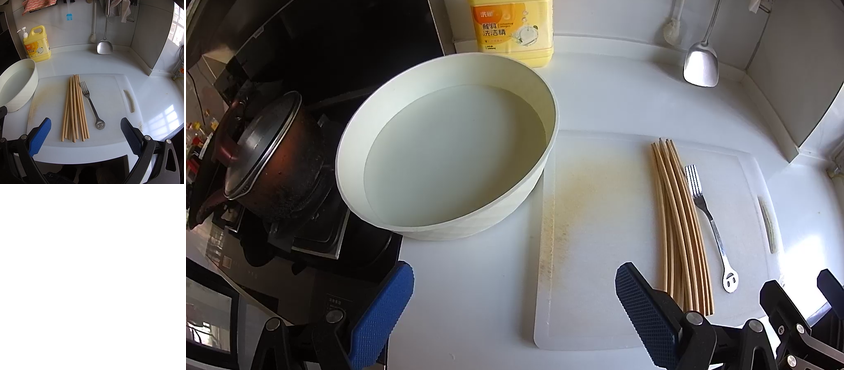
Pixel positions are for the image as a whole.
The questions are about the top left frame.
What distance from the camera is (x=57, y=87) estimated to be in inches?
12.40

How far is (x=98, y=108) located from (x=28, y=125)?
247 millimetres

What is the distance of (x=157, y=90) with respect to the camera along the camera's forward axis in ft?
1.163

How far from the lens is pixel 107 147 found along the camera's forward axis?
20.5 cm

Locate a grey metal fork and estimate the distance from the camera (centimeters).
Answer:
[92,104], 27.7 centimeters

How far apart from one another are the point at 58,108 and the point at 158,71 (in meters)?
0.549

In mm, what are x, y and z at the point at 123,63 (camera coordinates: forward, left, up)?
(445, -177, 156)

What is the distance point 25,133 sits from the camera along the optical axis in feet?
0.674

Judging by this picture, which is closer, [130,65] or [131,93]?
[131,93]

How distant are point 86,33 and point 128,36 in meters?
0.288

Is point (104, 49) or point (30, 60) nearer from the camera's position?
point (30, 60)

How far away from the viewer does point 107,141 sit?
0.704 ft

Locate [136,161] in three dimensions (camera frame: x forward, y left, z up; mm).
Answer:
(176, -139, -203)

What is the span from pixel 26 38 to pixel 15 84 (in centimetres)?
24.7

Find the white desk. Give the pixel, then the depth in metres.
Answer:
(156,113), 0.279 metres

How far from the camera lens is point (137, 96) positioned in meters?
0.322

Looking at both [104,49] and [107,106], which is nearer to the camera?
[107,106]

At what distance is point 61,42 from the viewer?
1.503 ft

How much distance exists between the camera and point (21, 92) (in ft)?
0.733
